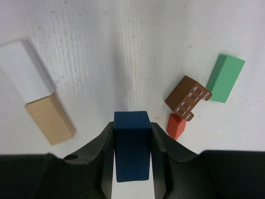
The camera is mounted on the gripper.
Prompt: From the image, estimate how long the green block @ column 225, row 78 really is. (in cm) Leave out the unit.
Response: 5.7

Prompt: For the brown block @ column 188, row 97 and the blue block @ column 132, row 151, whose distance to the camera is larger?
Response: brown block

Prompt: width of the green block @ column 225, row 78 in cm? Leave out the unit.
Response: 3.1

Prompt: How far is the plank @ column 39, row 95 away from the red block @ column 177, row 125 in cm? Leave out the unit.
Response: 16.5

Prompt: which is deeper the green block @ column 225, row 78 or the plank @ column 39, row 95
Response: green block

